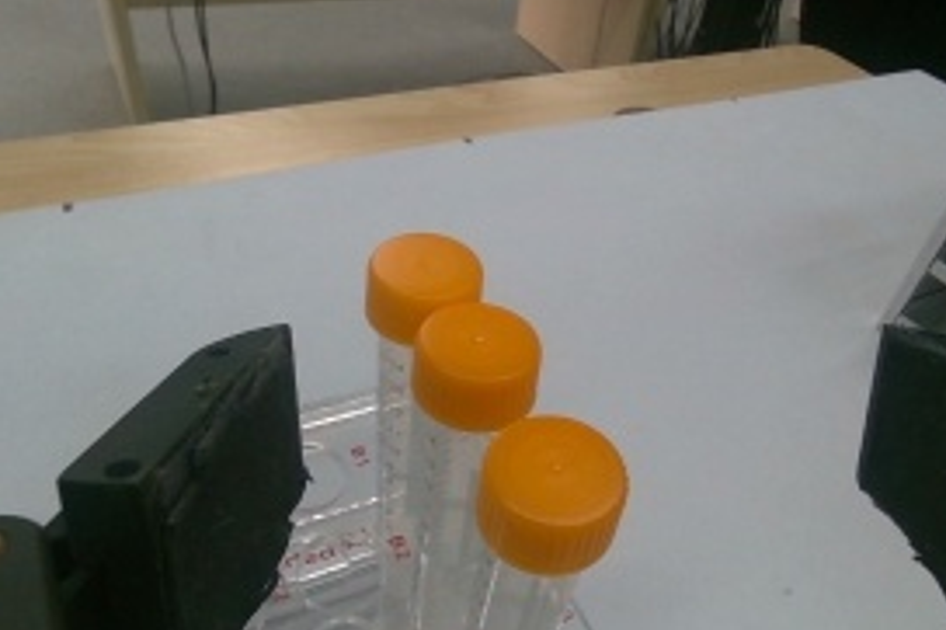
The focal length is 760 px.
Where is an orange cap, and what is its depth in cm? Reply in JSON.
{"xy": [551, 482], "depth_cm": 10.3}
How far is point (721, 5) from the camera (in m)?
1.442
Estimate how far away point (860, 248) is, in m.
0.385
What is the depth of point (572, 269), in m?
0.342
